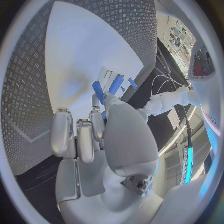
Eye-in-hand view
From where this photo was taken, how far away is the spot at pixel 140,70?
0.301 m
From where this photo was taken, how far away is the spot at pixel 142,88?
0.857 m
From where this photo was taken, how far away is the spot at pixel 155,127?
0.923 m
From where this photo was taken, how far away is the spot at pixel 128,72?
0.226 m
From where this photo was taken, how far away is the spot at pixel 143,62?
0.248 m
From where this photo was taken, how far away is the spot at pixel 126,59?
0.160 m
